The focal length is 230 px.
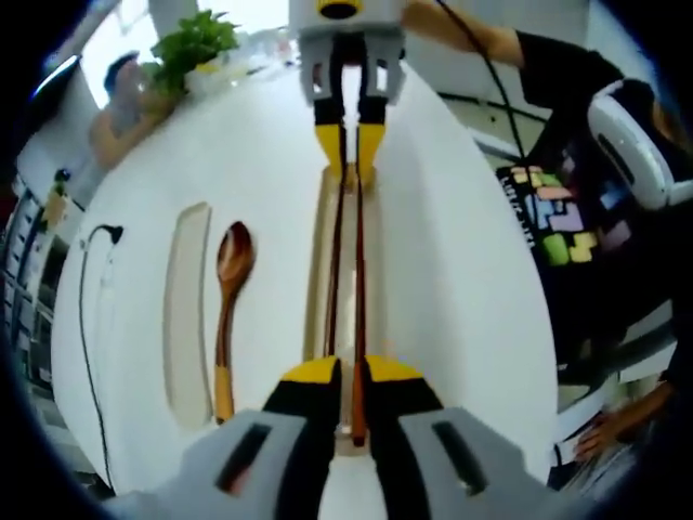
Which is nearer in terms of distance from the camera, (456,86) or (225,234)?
(225,234)

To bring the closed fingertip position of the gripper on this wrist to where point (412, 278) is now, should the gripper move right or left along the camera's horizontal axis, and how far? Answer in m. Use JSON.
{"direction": "right", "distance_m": 0.049}

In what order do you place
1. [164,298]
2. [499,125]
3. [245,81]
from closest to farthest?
1. [164,298]
2. [245,81]
3. [499,125]

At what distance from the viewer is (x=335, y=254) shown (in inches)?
7.29

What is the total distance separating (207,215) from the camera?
0.743ft

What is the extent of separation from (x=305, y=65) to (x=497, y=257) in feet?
0.751

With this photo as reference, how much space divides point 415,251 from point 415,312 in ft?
0.168

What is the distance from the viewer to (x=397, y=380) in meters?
0.077

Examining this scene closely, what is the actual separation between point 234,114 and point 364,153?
16.00 inches

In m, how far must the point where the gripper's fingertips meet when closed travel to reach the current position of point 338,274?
0.066

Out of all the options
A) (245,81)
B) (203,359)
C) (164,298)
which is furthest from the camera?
(245,81)

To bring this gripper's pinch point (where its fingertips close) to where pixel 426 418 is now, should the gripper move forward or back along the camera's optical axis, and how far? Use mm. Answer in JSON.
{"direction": "back", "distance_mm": 71}

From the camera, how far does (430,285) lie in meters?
0.168

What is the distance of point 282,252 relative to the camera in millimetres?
193

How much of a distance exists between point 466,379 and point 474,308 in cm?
5.6

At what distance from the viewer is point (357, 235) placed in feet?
0.622

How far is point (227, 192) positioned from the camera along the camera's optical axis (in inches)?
9.48

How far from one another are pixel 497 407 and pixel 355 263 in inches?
6.53

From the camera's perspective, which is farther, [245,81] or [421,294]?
[245,81]

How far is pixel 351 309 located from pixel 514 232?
176mm

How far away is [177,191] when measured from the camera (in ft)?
0.861

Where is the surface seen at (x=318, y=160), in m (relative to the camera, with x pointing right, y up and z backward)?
(-0.040, 0.112, -0.248)

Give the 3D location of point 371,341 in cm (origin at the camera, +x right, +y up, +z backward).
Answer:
(1.4, -6.0, -15.2)

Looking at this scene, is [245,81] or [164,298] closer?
[164,298]

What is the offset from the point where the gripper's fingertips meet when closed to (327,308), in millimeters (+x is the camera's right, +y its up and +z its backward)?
(-16, 12, -42)

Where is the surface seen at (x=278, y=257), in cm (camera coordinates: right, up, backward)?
(-6.4, -0.1, -19.1)

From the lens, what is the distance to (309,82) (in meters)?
0.134
